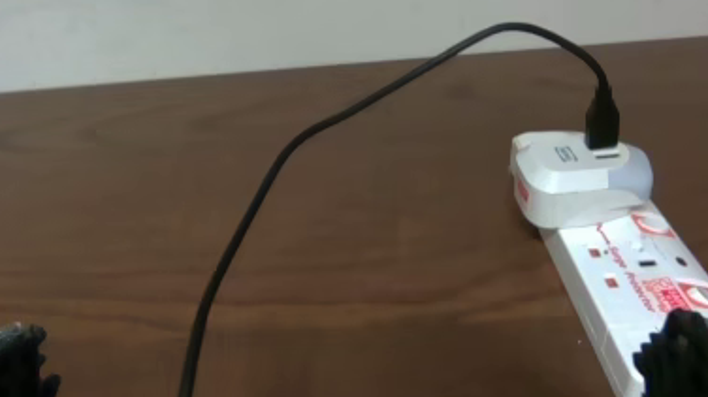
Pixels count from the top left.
Operator: Pixel <450, 202> is it farther from camera than pixel <663, 377>?
Robot: Yes.
Operator: Next: pixel <177, 78> or pixel <166, 166>, which is closer to the camera? Tell me briefly.
Robot: It looks like pixel <166, 166> is nearer.
Operator: What's the range from the camera to pixel <80, 217> in mm? Tell me briefly.
Robot: Close to 428 mm.
Operator: At what distance from the camera does pixel <420, 172> appear in mm? Tell me briefly.
Robot: Roughly 436 mm from the viewpoint.
